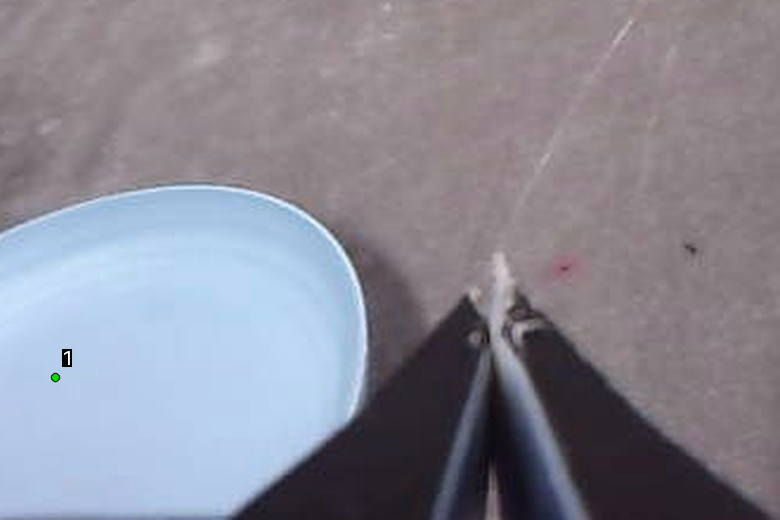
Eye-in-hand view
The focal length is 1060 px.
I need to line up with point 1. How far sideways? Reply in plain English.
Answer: Something like 13.3 centimeters left.
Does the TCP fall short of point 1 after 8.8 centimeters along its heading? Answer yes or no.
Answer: Yes
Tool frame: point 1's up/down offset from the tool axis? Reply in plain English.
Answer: That's 12.0 centimeters down, gripper frame.
